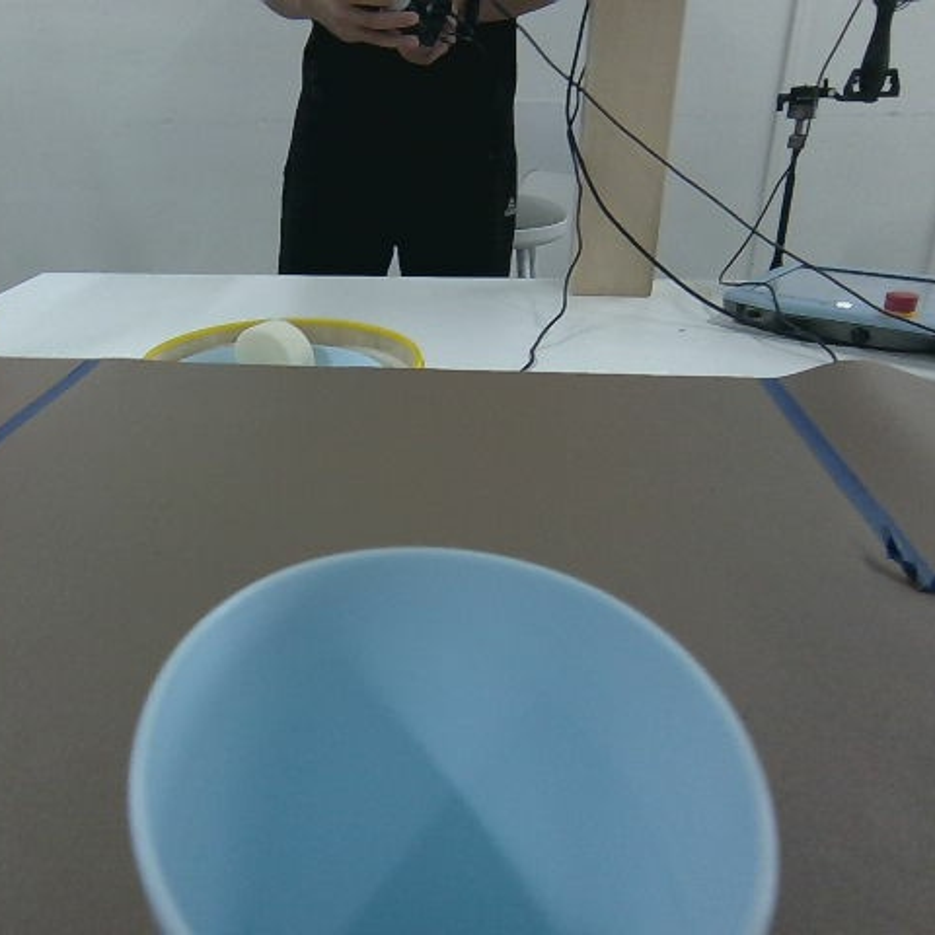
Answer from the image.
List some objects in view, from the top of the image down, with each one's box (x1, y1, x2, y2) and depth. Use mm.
1. black tripod: [769, 0, 906, 269], 1158 mm
2. yellow rimmed plate: [144, 318, 425, 368], 775 mm
3. white round object: [234, 319, 316, 366], 724 mm

